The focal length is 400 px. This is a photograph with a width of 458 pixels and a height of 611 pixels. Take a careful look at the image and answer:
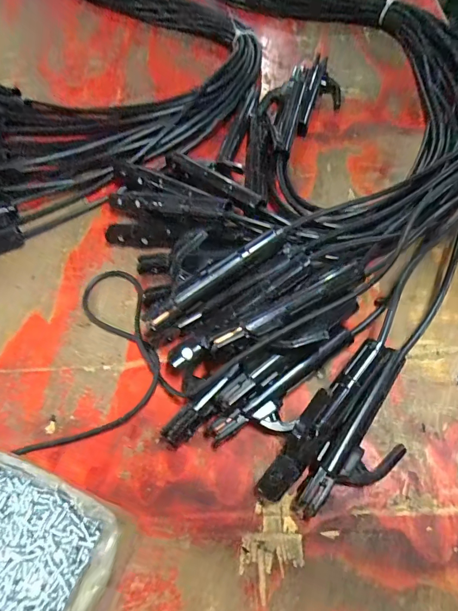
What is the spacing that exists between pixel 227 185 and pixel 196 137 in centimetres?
16.2

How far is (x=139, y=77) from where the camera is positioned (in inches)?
29.42

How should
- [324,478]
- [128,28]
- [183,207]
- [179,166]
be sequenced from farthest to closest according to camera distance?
1. [128,28]
2. [179,166]
3. [183,207]
4. [324,478]

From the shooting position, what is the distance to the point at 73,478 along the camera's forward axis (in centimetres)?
42.1

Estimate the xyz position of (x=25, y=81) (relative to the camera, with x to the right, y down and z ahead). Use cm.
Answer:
(-41.4, -45.5, 80.9)

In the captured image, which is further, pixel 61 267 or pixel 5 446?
pixel 61 267

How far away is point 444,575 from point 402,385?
0.179 m

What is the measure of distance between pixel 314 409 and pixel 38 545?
290 mm

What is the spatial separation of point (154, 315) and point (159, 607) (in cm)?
27.9

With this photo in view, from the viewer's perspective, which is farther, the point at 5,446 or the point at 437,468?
the point at 5,446

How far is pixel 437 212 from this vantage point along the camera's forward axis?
53.5cm

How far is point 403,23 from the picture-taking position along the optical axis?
0.764 meters

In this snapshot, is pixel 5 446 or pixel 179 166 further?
pixel 179 166

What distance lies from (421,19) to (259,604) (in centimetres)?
97.4

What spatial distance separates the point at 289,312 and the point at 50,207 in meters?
0.417

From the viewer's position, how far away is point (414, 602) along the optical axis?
35.5 cm

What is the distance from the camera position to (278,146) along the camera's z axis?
590mm

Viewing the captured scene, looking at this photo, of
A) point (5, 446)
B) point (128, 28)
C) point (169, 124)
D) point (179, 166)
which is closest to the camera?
point (5, 446)

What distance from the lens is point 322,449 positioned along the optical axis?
0.399m

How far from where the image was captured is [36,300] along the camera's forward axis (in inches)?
21.12

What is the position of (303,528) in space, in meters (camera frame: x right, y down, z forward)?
(0.073, 0.218, 0.388)

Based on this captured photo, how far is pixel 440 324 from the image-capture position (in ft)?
1.579

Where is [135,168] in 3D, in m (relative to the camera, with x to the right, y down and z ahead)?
(-0.141, -0.206, 0.599)
